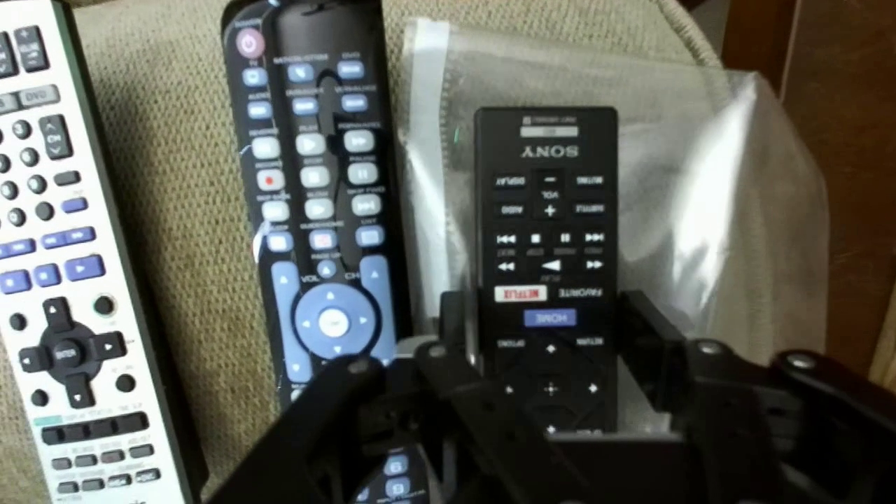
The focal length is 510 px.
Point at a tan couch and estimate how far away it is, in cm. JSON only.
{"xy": [171, 140], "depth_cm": 19.3}
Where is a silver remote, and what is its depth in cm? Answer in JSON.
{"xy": [77, 280], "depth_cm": 17.2}
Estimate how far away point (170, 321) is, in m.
0.195
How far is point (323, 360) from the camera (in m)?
0.167
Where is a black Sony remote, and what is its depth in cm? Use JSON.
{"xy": [549, 231], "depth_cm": 15.9}
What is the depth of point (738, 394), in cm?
9.8
